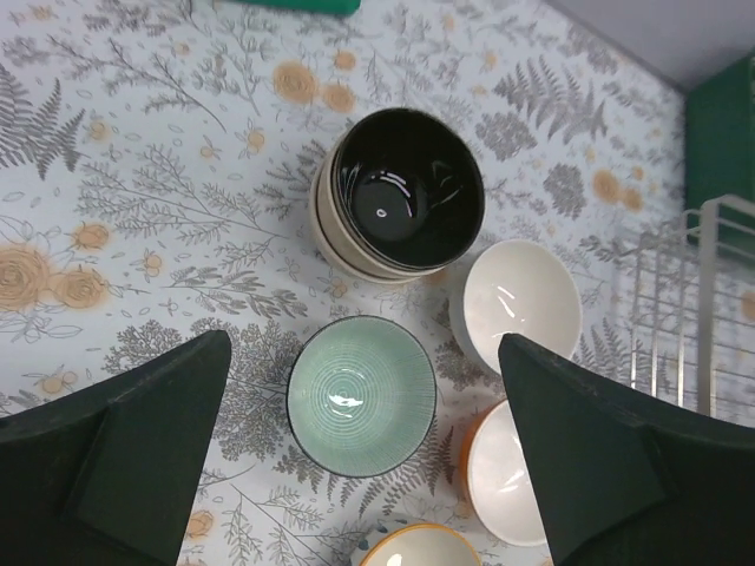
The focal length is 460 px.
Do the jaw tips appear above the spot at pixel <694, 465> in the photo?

Yes.

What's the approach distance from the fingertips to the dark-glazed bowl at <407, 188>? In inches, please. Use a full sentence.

To be level with the dark-glazed bowl at <407, 188>, the gripper must still advance 8.0in.

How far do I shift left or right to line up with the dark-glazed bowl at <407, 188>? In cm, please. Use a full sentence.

For the fingers to line up with the dark-glazed bowl at <407, 188>, the hand should shift 3.0cm to the right.

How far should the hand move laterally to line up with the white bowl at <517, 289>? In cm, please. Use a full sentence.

Lining my fingers up with the white bowl at <517, 289> takes a sideways move of 13.4cm to the right.

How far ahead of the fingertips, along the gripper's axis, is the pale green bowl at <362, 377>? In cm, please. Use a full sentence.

Measured along the approach axis, the fingertips are short of the pale green bowl at <362, 377> by 10.4cm.

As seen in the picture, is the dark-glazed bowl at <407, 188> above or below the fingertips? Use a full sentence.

In the picture, the dark-glazed bowl at <407, 188> is above the fingertips.

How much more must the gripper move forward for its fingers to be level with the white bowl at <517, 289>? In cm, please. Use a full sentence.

The gripper's remaining advance to be level with the white bowl at <517, 289> is 18.4cm.

